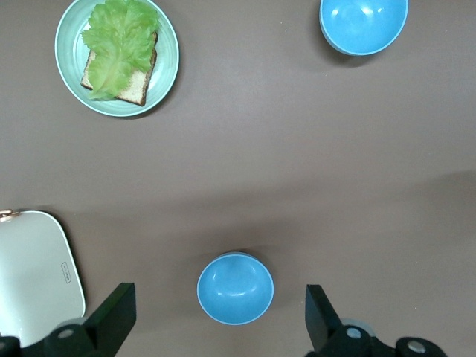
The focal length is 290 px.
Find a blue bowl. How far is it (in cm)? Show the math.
Location: (235, 286)
Edges: (209, 315), (261, 263)
Span in the image = sqrt((261 - 209)^2 + (315 - 263)^2) = 74 px
True span: about 12.9 cm
Depth = focal length * true span / span in the image = 290 * 12.9 / 74 = 50.6 cm
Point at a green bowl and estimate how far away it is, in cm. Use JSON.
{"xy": [71, 52], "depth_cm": 47.2}
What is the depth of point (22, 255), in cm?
41.6
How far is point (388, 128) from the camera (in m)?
0.51
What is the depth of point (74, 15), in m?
0.46
